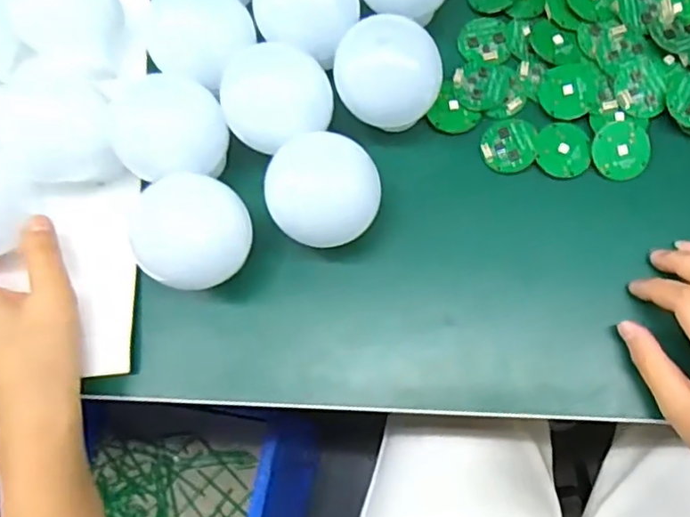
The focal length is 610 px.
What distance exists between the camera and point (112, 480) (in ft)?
3.48

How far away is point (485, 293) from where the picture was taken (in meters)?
0.35

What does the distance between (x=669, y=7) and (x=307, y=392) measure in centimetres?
32.1

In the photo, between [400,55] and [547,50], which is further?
[547,50]

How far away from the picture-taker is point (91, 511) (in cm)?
35.1

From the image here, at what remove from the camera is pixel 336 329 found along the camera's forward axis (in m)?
0.36

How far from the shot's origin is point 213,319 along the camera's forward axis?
373 millimetres

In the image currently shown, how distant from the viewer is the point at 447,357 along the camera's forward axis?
13.43 inches

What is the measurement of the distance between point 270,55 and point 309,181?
0.260 feet

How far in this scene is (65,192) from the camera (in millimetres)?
395

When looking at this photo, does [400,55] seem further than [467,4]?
No

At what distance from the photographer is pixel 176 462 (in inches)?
42.25

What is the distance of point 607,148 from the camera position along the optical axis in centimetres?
34.7

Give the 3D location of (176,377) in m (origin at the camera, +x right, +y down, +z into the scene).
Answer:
(-0.092, 0.068, 0.366)

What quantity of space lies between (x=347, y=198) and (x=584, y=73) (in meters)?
0.17

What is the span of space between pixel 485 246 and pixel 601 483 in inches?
12.23

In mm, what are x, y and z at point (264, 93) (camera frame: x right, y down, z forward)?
(-43, -93, 358)

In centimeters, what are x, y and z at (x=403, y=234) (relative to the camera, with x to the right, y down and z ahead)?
(3.7, -1.4, 36.5)

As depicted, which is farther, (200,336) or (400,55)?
(200,336)

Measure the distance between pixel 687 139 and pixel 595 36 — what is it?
0.09 meters

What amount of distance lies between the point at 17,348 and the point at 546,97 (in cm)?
32.2
